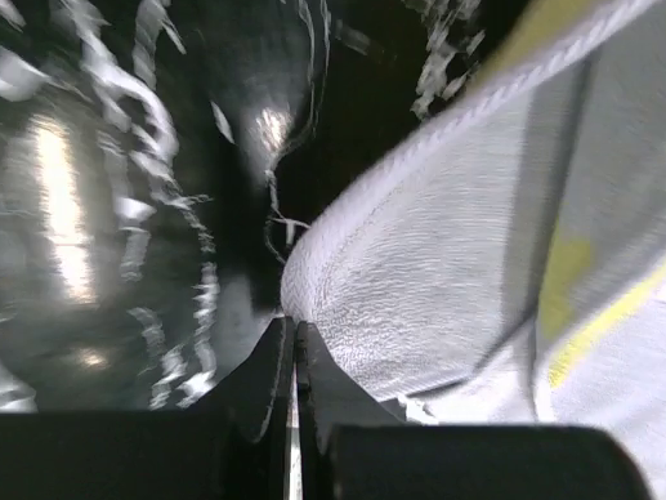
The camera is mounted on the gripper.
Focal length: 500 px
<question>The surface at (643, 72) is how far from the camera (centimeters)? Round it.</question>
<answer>Around 19 cm.</answer>
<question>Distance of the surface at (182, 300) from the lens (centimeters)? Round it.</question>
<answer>Maybe 17 cm.</answer>
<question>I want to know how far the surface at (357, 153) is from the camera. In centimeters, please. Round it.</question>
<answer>About 17 cm from the camera.</answer>
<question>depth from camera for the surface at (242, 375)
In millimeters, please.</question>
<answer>Approximately 97 mm.</answer>
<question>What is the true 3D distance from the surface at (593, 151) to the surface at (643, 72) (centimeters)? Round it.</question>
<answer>Best guess: 3 cm.</answer>
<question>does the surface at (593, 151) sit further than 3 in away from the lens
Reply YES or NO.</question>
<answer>YES.</answer>
